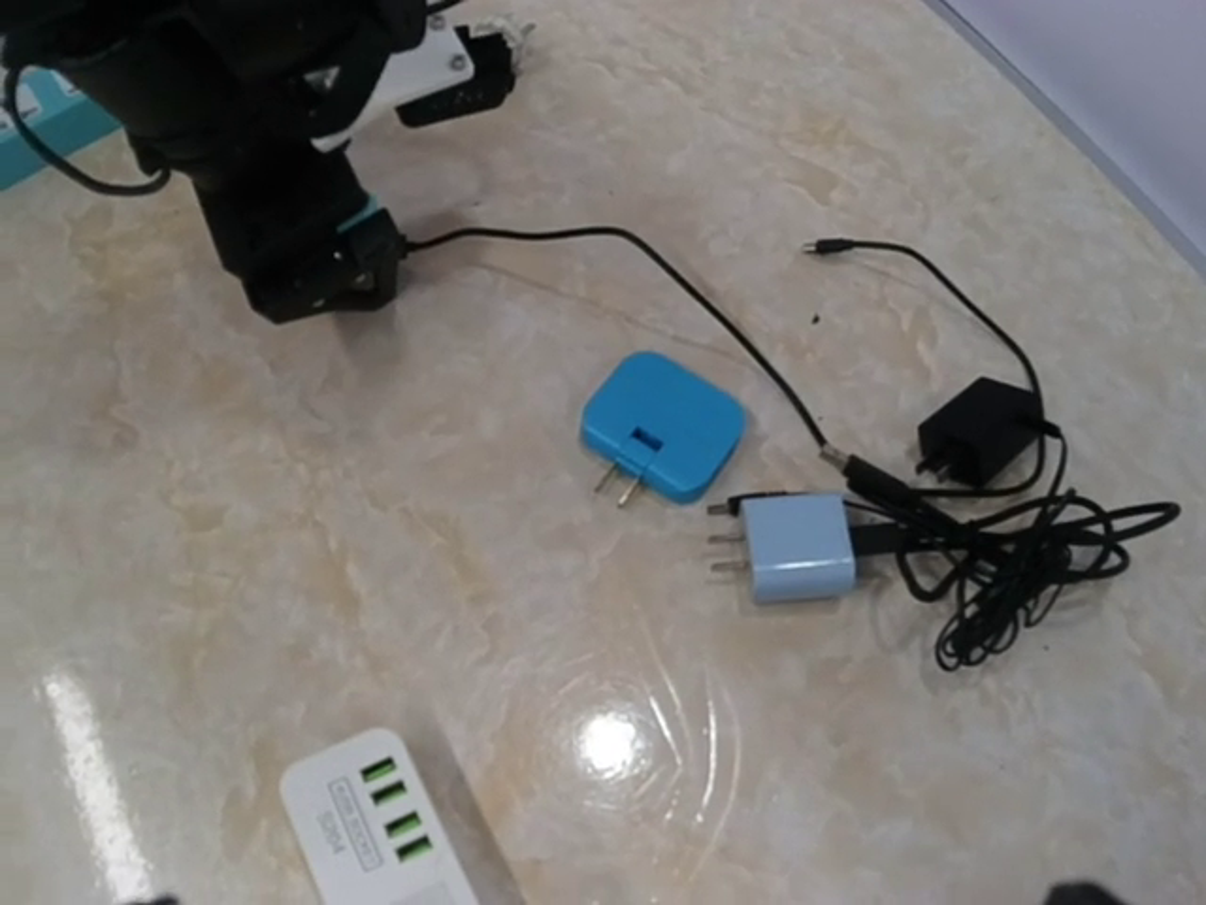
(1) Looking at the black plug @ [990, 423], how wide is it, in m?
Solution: approximately 0.039 meters
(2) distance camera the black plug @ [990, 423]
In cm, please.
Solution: approximately 41.7 centimeters
